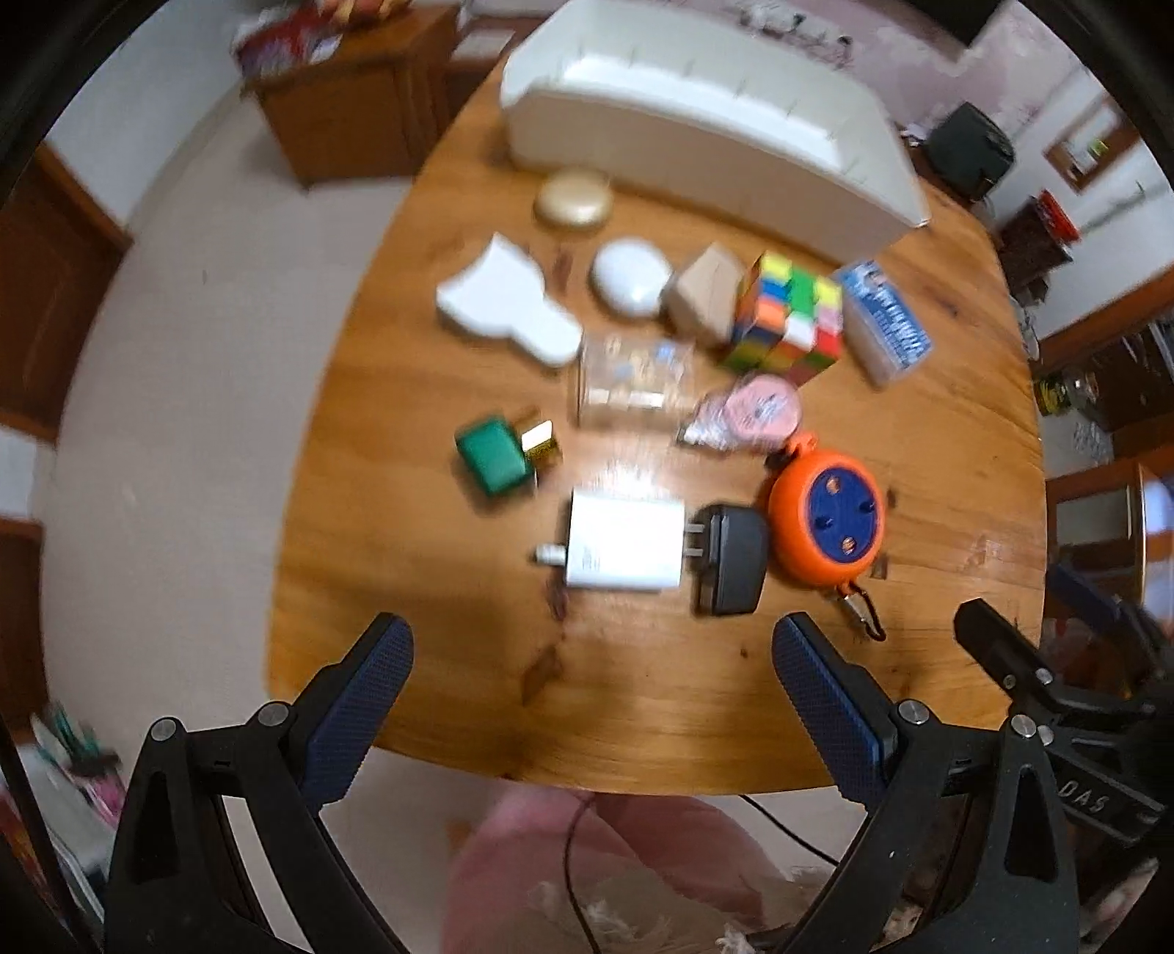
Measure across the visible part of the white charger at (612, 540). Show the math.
Physical size ≈ 4.6 cm
Opposite edges: (607, 587), (617, 498)
Size in pixels = √((617 - 607)² + (587 - 498)²) = 90 px
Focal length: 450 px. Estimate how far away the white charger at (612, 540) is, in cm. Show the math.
Depth = focal length · physical size / size in pixels = 450 · 4.6 / 90 = 23.0 cm
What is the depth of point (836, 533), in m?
0.22
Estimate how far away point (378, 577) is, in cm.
23.7
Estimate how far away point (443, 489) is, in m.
0.25
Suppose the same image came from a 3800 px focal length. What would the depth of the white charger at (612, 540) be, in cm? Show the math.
Depth = focal length · physical size / size in pixels = 3800 · 4.6 / 90 = 194.2 cm
